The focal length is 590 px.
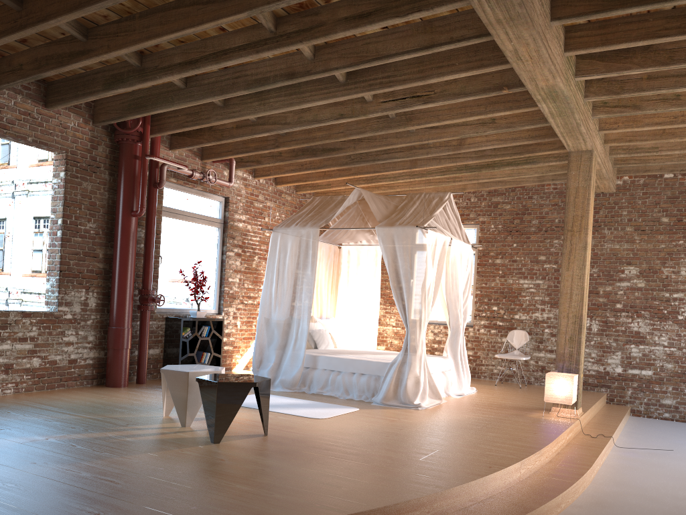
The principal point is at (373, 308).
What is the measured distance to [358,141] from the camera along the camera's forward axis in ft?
26.1

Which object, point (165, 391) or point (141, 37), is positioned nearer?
point (141, 37)

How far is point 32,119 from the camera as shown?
6296mm

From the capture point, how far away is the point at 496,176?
31.1 feet

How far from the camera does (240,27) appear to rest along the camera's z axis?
515 cm

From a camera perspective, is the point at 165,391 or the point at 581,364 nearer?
the point at 165,391

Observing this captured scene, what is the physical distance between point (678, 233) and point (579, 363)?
11.0ft

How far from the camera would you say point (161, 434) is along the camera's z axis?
15.9ft

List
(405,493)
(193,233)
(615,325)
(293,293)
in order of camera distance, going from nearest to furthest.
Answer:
(405,493), (293,293), (193,233), (615,325)

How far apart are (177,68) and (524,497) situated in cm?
480

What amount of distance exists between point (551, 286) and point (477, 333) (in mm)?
1457

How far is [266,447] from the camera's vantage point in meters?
4.62

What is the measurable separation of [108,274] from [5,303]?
21387 mm

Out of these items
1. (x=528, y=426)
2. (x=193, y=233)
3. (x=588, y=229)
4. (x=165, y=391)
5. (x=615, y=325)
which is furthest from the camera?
(x=615, y=325)

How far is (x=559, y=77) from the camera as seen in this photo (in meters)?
4.93

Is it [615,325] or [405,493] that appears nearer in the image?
[405,493]

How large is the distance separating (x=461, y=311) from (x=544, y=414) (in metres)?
1.93

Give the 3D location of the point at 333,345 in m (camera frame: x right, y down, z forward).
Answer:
(-0.56, 0.53, 8.53)

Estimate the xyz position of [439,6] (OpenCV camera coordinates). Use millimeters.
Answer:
(476, -2199, 4302)

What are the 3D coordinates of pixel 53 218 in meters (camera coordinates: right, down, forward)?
(-3.65, -1.02, 6.74)

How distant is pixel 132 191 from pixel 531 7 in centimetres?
508

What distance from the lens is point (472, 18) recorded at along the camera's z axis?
4.80 metres

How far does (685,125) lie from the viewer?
6698 millimetres
